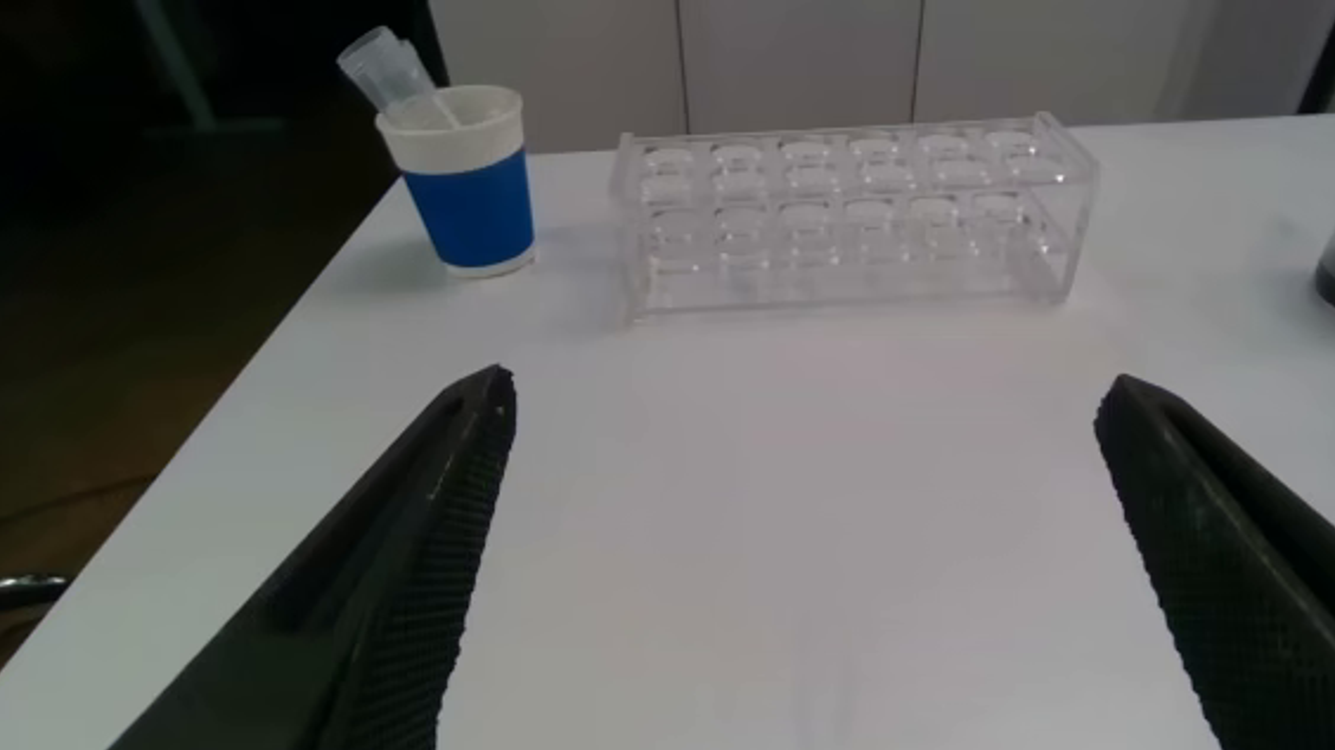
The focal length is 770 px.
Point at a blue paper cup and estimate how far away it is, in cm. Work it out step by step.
Location: (460, 164)
Endpoints: (440, 91), (511, 269)
Span in the image = √((511 − 440)² + (269 − 91)²) = 192 px
True span ≈ 10.7 cm
Distance from the camera = focal length × true span / span in the image = 770 × 10.7 / 192 = 42.9 cm
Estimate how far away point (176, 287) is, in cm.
204.5
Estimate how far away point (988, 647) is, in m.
0.254
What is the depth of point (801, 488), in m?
0.313
